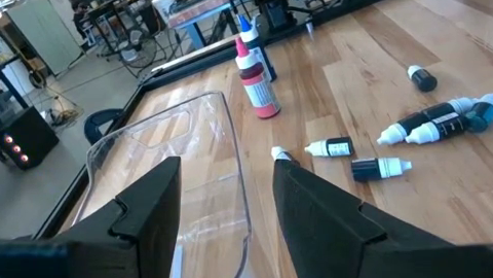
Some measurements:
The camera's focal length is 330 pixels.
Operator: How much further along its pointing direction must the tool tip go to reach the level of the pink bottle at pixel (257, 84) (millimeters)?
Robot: 363 mm.
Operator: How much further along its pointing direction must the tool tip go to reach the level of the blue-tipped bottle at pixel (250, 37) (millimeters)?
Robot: 406 mm.
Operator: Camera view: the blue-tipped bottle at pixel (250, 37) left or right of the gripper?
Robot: Right.
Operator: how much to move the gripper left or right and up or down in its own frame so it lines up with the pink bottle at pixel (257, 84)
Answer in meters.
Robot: 0.064 m to the right and 0.062 m down.
